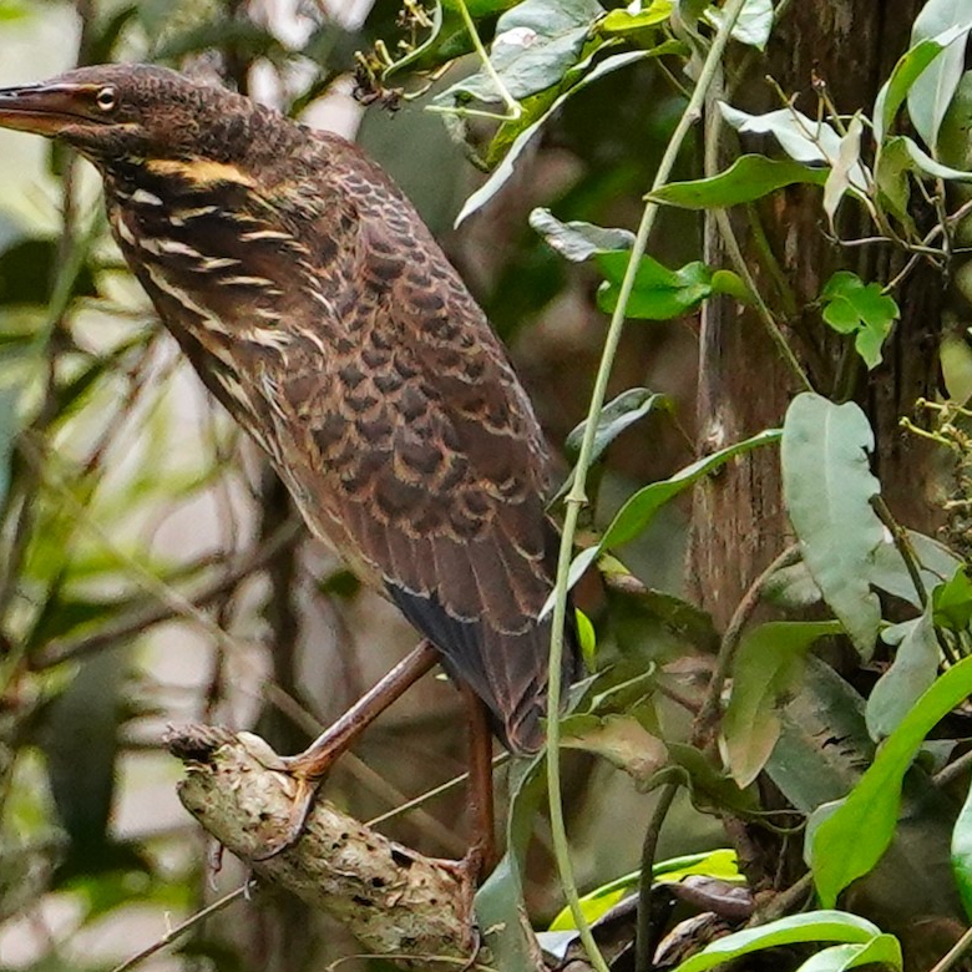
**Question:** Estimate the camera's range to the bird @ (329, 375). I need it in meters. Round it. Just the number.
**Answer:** 1.4

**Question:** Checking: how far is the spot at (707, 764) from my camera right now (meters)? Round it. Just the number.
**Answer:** 1.1

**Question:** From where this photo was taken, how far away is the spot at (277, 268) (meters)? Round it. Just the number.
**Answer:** 1.4

